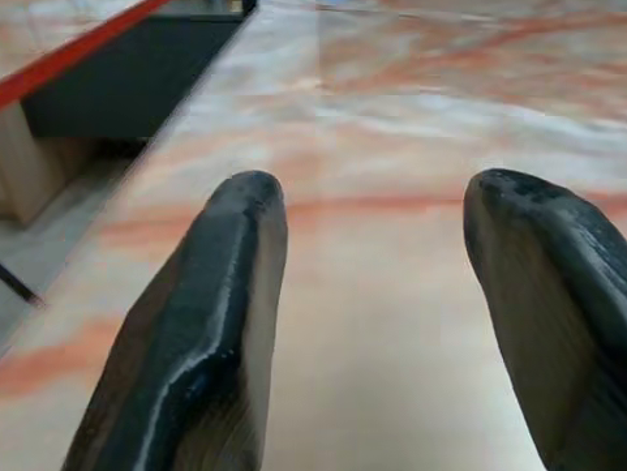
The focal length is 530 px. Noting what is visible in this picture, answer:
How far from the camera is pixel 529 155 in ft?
0.850

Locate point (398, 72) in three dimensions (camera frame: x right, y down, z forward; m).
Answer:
(0.060, -0.116, 0.372)

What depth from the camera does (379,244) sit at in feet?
0.628

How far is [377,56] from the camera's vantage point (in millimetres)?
414

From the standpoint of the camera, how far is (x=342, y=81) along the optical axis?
364 mm

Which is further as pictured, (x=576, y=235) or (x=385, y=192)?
(x=385, y=192)

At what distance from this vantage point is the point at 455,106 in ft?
1.017

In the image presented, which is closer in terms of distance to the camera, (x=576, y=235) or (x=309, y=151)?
(x=576, y=235)

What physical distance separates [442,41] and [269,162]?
0.882 feet

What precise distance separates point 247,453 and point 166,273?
0.026 meters

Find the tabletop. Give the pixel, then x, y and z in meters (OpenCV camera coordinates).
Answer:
[446, 85], at (0.087, -0.099, 0.345)

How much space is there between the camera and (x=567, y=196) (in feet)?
0.247

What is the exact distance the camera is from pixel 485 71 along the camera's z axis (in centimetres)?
38.0

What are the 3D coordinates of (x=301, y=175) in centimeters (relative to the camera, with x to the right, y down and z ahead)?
(-0.5, -2.8, 24.6)

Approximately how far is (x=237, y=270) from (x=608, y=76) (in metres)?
0.390

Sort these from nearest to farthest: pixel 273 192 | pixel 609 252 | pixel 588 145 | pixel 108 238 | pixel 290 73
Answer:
pixel 609 252 → pixel 273 192 → pixel 108 238 → pixel 588 145 → pixel 290 73

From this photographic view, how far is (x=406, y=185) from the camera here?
234 millimetres

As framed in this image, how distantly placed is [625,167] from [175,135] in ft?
0.759
